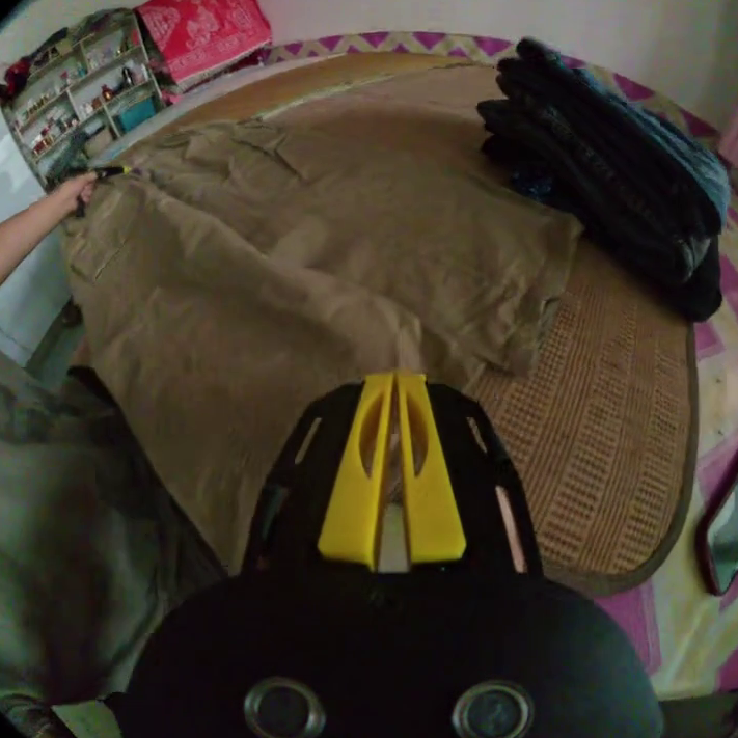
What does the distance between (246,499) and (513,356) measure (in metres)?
0.248

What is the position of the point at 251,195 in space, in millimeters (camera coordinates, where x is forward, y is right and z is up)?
(392, -184, 264)

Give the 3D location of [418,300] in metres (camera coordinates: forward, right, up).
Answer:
(0.269, 0.046, 0.064)

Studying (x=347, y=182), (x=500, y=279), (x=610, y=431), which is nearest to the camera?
(x=610, y=431)

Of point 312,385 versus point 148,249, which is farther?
point 148,249

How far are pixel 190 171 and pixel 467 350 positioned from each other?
65.2 cm

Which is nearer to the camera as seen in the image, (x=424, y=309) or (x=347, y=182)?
(x=424, y=309)

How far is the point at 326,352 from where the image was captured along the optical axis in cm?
25.1

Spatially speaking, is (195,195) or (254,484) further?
(195,195)

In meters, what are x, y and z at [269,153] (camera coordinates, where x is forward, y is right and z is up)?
(0.463, -0.199, 0.409)

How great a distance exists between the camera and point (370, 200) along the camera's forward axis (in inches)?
13.88

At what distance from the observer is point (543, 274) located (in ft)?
0.889

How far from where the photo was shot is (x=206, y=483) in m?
0.218

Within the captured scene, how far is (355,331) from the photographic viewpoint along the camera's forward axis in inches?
9.98

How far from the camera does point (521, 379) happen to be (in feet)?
0.744

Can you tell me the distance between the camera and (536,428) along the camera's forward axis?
20.7 centimetres

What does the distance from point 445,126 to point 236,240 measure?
503 mm

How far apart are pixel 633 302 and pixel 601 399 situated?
152 mm

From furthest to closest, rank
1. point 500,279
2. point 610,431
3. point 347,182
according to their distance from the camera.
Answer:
point 347,182, point 500,279, point 610,431

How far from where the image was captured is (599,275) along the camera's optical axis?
0.270m

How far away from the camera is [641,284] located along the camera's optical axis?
26.0cm

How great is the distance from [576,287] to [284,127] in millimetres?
708

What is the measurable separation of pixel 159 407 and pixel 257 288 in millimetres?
156
